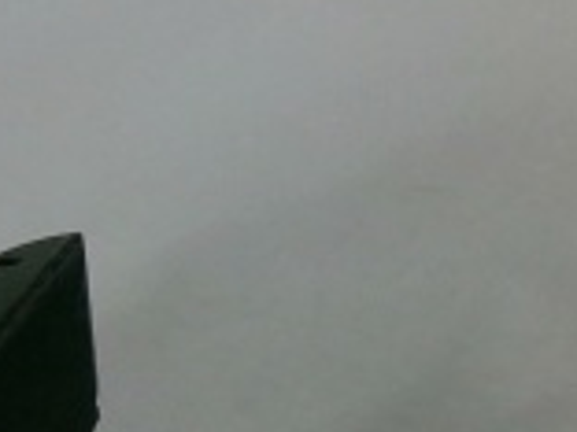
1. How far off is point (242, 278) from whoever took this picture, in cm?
About 16.0 centimetres from the camera.
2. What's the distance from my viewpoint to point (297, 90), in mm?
Depth: 184 millimetres.
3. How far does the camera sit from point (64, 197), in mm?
It's about 181 millimetres away.
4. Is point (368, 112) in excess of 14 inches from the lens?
No.
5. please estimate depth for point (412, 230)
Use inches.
Roughly 6.2 inches.
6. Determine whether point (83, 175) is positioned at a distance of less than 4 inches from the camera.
No.
